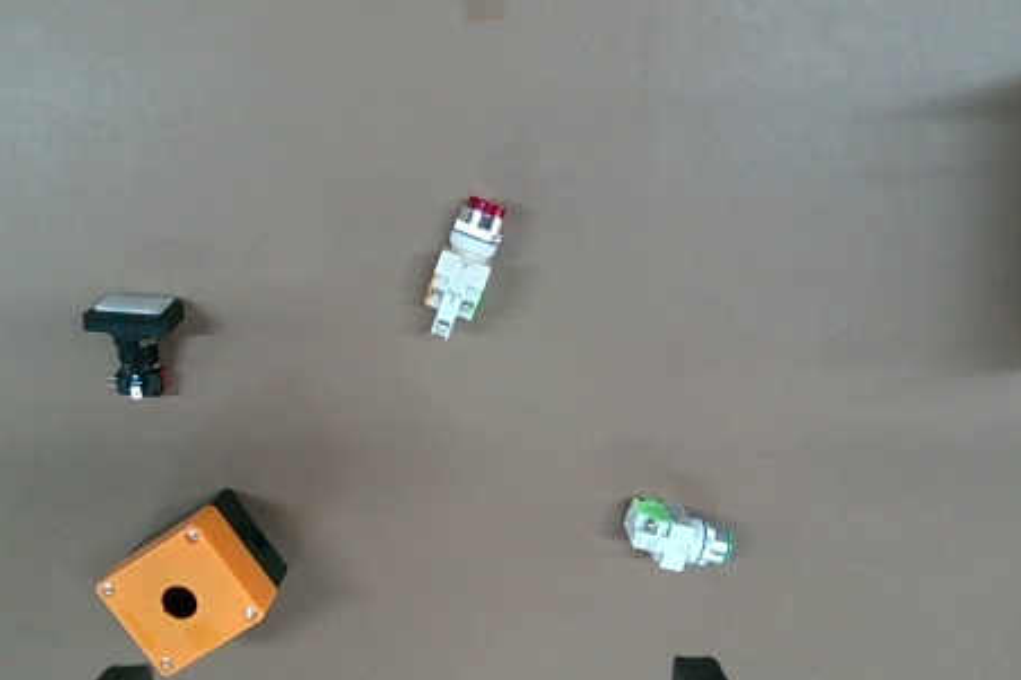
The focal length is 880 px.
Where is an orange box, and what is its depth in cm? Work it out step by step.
Location: (204, 579)
Opposite edges: (132, 634), (263, 538)
Apparent size = sqrt((263 - 132)**2 + (634 - 538)**2) = 162 px
Physical size ~ 9.3 cm
Depth = focal length * physical size / apparent size = 880 * 9.3 / 162 = 50.5 cm
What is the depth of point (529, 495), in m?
0.562
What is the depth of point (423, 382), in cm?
54.9
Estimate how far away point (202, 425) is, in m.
0.559
